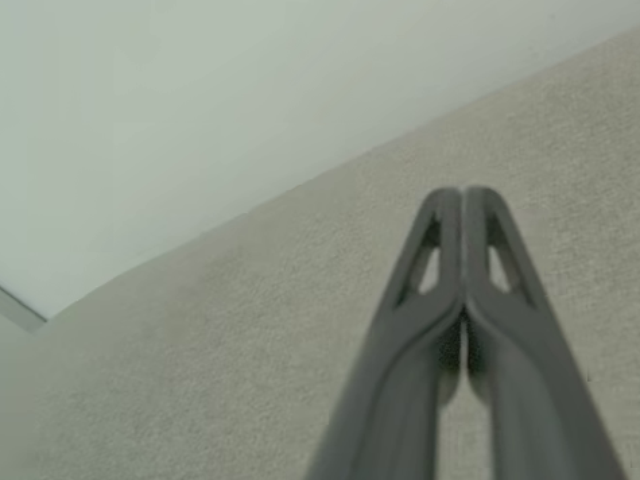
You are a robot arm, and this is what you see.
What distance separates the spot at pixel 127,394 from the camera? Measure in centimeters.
50.9 centimeters.
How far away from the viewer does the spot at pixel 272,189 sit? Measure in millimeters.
882 millimeters.
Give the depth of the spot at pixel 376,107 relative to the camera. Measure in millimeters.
747 millimeters.
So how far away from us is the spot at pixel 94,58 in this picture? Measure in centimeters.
81.6 centimeters.
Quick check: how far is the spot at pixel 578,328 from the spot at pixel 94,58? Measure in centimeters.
70.8 centimeters.
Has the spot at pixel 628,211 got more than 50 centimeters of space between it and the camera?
No.
